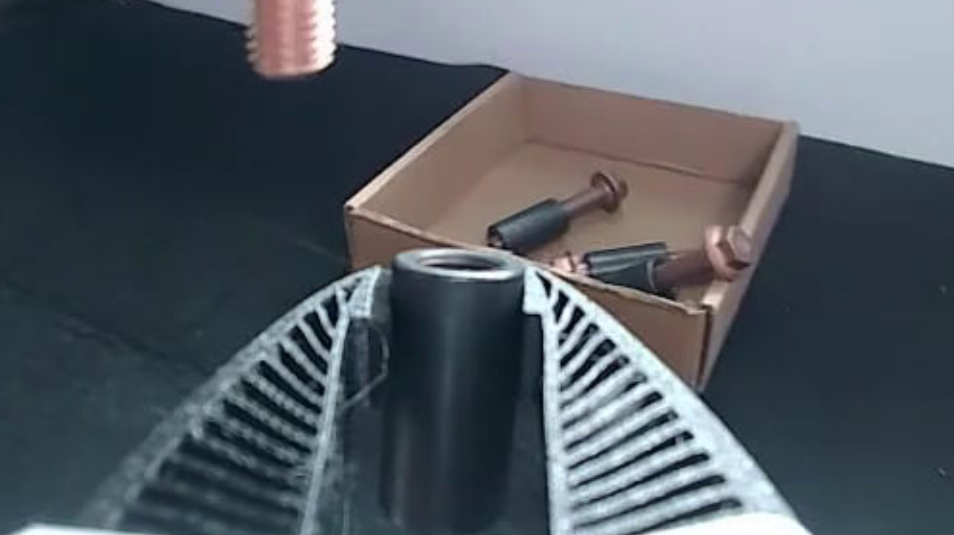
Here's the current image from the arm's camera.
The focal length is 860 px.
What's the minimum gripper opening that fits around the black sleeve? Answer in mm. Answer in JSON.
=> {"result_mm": 20}
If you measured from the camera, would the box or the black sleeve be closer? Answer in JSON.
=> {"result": "black sleeve"}
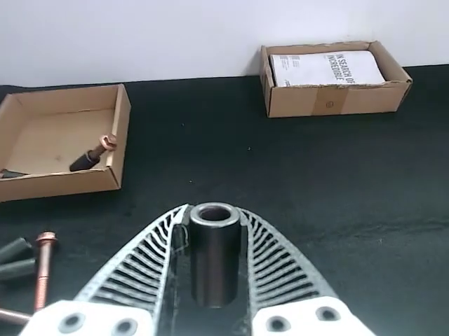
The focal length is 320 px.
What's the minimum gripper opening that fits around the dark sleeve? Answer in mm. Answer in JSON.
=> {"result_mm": 19}
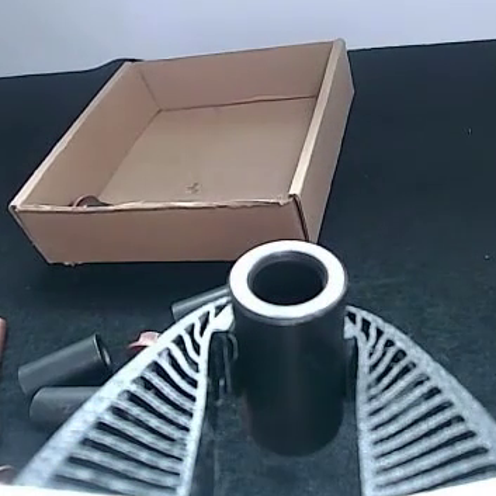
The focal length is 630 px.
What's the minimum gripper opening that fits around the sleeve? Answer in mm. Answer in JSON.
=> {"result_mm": 20}
